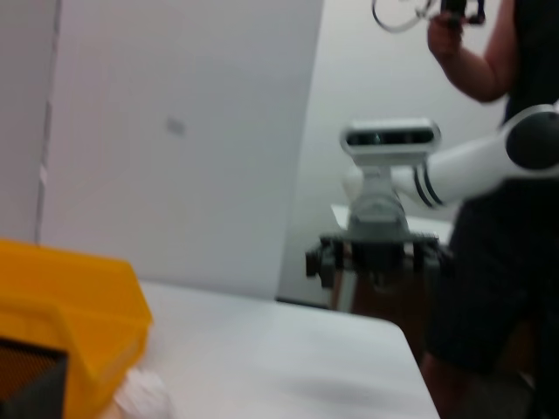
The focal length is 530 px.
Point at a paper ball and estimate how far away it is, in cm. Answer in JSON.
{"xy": [143, 393], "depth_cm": 46.0}
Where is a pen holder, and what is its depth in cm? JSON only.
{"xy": [31, 384], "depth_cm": 32.4}
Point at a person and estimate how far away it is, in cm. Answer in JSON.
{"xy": [498, 218], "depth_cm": 118.3}
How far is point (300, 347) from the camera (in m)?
0.69
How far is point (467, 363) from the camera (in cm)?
127.0
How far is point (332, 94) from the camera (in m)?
2.71
